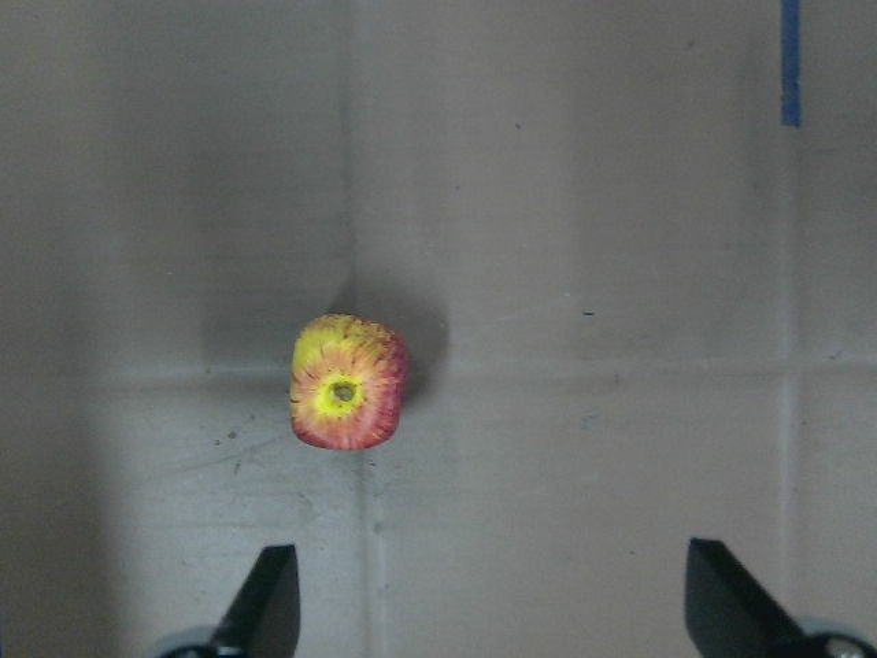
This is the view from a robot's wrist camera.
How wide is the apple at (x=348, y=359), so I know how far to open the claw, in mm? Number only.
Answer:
54
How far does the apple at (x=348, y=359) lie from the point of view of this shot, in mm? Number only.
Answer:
304
